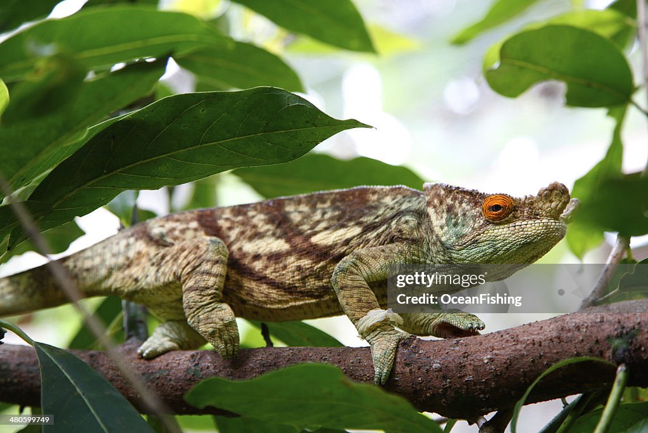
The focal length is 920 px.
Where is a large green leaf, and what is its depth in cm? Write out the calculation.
Pixel: (184, 144)
Edge pixels: (0, 210), (362, 124)
Size in pixels = sqrt((362 - 0)**2 + (210 - 124)**2) = 372 px
True size ~ 19.0 cm
Depth = focal length * true size / size in pixels = 920 * 19.0 / 372 = 47.0 cm
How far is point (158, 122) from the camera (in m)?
0.466
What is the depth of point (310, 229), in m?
0.581
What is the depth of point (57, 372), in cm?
47.1
